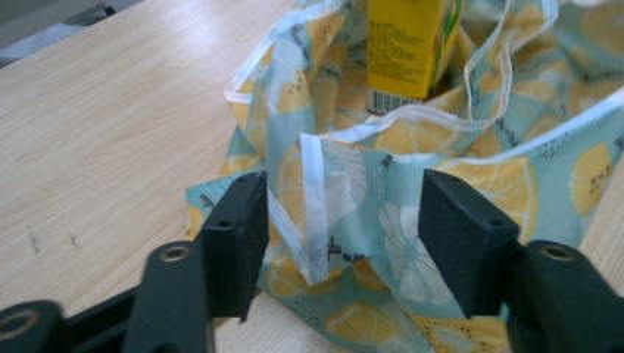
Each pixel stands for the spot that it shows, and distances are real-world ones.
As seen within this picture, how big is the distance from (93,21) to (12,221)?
1960 mm

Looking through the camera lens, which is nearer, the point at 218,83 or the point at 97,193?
the point at 97,193

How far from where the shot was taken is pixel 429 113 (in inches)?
6.88

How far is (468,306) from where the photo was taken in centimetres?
7.5

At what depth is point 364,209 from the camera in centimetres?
12.6

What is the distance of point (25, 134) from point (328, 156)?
0.308 metres

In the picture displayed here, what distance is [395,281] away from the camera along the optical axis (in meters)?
0.124

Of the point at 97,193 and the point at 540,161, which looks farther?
the point at 97,193

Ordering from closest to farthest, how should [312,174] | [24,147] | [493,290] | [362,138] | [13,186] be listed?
[493,290], [312,174], [362,138], [13,186], [24,147]

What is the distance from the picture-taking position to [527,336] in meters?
0.061

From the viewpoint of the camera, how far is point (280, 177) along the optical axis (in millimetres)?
142

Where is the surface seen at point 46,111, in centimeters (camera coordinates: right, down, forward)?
(-25.2, -6.2, 30.0)

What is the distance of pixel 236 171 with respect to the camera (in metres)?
0.207

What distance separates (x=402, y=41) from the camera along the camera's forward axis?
18.1 centimetres

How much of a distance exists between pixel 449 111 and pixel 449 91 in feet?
0.046

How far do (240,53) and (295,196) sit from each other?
22.5 cm

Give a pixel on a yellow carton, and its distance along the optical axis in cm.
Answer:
[408,44], 18.0 cm

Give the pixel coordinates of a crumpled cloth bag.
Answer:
[412, 184]

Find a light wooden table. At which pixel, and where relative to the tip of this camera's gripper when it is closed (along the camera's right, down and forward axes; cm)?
(111,133), offset (-17.9, -4.4, 15.3)

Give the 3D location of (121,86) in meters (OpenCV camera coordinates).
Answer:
(-0.185, -0.088, 0.307)
